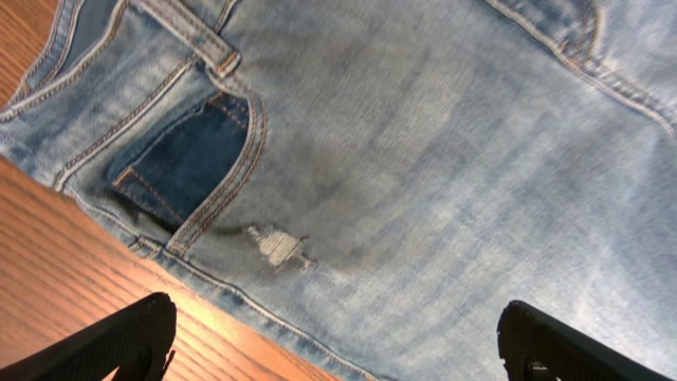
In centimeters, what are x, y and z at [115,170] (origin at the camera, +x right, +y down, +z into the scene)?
(-11.6, -1.1, 17.6)

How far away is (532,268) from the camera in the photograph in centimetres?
20.5

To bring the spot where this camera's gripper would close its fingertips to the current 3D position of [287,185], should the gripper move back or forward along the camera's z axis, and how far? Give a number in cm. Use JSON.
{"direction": "forward", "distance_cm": 9.0}

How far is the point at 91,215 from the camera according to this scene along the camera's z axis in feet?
0.593

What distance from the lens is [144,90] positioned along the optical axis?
16.8 centimetres

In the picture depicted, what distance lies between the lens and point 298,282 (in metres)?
0.198

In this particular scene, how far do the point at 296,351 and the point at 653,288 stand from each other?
0.740ft

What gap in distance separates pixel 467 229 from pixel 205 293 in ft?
0.507

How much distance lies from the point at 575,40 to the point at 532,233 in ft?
0.348

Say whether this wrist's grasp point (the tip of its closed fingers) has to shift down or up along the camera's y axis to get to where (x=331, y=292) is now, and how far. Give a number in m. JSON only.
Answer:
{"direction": "down", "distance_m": 0.025}

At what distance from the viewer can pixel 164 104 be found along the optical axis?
170mm

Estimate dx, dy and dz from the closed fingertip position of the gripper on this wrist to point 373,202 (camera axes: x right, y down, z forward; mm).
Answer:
(20, -28, 95)

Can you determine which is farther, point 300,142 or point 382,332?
point 382,332

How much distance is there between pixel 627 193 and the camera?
198 mm

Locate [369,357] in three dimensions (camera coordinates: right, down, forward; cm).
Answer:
(1.9, 10.3, 21.2)

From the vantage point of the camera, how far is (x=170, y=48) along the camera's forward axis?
0.165 m

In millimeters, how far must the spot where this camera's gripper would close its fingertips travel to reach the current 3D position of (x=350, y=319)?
118

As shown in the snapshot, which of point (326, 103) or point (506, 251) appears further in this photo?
point (506, 251)

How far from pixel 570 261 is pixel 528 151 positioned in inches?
2.96

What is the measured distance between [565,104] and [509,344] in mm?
149

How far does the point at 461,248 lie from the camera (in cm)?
19.9

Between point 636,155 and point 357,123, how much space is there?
6.32 inches

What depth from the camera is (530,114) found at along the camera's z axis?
184 mm

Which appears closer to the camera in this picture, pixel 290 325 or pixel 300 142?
pixel 300 142

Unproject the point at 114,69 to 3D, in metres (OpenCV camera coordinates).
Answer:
(-0.110, -0.060, 0.167)
